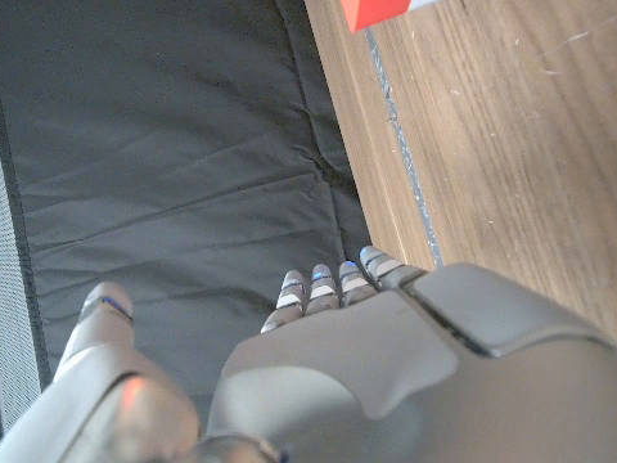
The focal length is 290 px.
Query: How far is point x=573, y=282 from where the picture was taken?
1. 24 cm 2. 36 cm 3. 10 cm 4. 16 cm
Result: 4
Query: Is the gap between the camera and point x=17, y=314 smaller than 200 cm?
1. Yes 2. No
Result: 1
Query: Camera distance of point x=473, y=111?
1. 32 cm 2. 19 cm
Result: 2
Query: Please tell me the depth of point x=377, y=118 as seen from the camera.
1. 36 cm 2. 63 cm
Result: 1
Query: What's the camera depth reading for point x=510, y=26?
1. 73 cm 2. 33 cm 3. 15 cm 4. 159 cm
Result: 3
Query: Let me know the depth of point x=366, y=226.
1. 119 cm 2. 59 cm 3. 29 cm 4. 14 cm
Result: 2
